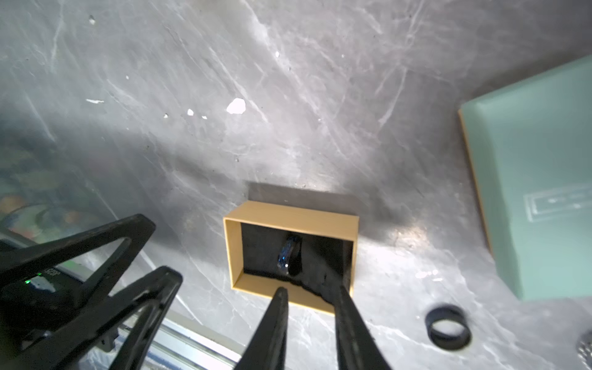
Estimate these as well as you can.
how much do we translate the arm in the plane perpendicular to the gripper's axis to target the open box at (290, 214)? Shift 1.0 centimetres to the left and 1.4 centimetres up.
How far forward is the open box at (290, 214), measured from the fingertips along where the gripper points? 4.3 centimetres more.
